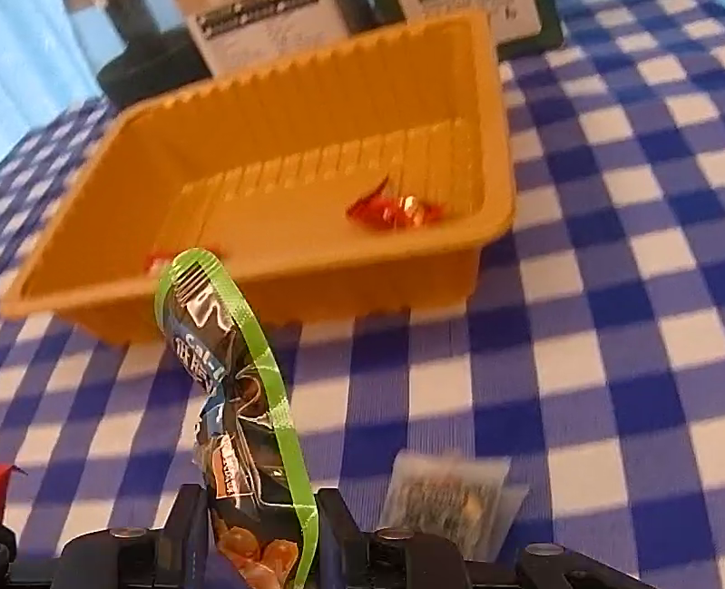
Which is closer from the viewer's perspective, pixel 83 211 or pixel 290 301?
pixel 290 301

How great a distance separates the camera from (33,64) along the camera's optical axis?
101.9 centimetres

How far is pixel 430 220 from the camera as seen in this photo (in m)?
0.355

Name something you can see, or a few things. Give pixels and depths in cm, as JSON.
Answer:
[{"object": "green-edged packet", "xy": [250, 429], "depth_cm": 14.0}]

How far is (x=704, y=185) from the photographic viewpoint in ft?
1.051

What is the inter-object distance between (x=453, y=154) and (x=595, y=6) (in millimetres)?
236

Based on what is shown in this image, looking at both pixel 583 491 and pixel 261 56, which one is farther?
pixel 261 56

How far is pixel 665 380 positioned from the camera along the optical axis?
9.81 inches

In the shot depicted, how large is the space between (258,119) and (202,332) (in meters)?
0.326

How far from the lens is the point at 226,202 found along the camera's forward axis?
0.454 metres

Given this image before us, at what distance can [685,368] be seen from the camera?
0.820ft

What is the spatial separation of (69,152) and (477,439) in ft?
1.944

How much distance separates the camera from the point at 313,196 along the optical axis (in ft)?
1.379

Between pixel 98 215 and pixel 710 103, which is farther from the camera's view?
pixel 98 215

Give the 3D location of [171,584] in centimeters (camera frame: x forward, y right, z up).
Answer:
(8.6, -2.6, -4.1)

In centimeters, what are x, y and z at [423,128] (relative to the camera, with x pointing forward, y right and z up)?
(43.3, 4.1, 10.7)

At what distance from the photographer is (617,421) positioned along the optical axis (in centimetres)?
24.4

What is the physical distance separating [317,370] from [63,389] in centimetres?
16.4
